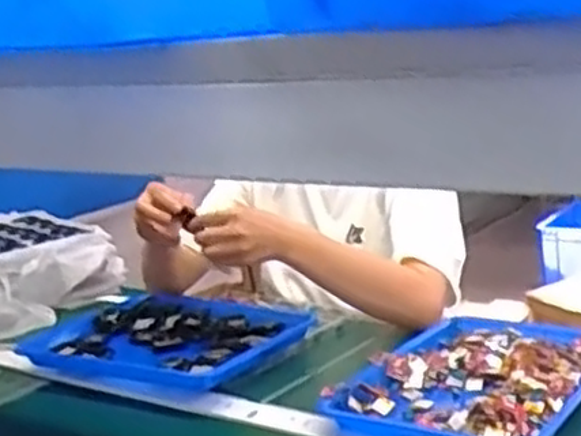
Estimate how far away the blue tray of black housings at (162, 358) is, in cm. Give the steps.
Endpoints: (17, 351), (315, 319)
Actual size ≈ 39.6 cm
Size in pixels = √((315 − 17)² + (351 − 319)²) = 300 px
Focal length ≈ 910 px
Distance = focal length × actual size / size in pixels = 910 × 39.6 / 300 = 120.1 cm
